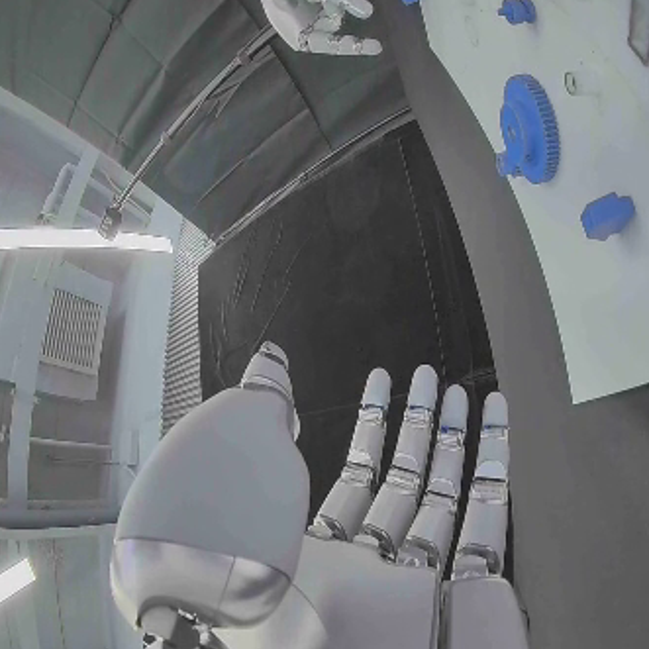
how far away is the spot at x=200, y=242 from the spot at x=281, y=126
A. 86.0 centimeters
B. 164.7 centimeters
A. 86.0 centimeters
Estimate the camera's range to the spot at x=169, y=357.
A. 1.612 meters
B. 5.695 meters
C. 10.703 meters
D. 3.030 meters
A. 1.612 meters
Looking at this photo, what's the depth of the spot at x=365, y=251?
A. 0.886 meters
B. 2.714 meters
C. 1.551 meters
A. 0.886 meters
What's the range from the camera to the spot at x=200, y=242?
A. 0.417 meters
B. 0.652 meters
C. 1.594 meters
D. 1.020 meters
C. 1.594 meters
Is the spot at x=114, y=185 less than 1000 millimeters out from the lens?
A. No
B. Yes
A. No
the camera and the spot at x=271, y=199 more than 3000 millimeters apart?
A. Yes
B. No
B. No
